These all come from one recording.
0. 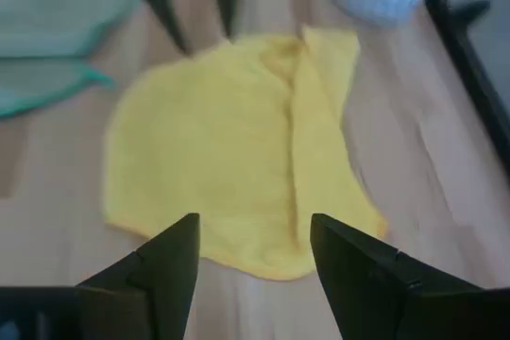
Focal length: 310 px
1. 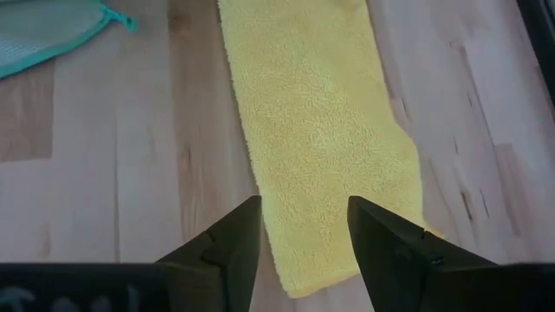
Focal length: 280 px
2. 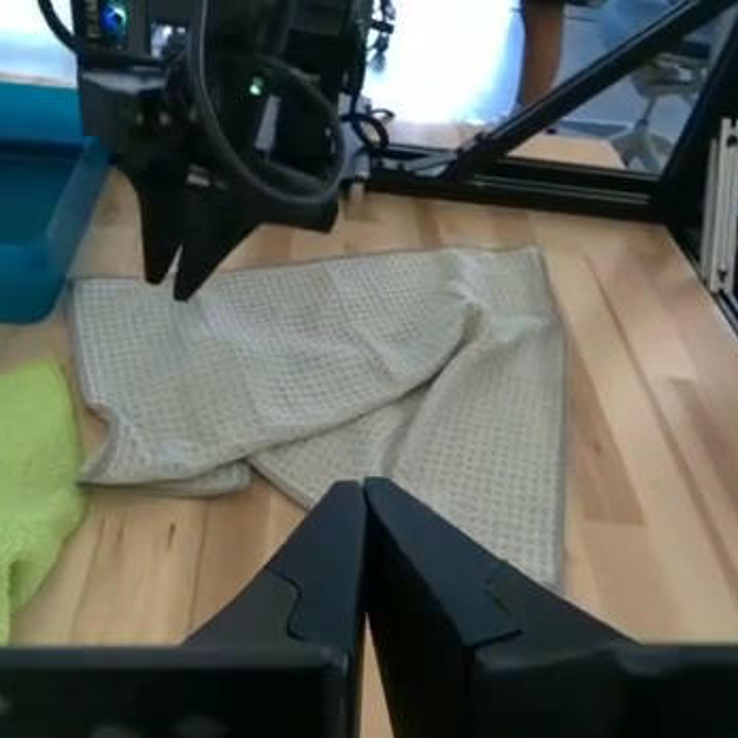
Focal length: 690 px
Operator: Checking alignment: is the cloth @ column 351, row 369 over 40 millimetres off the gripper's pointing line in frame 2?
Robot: yes
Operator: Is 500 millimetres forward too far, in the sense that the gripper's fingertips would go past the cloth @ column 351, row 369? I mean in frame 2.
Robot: yes
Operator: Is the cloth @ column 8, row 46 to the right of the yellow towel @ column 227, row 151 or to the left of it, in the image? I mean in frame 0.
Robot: left
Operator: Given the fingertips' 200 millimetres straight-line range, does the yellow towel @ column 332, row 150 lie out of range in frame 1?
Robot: no
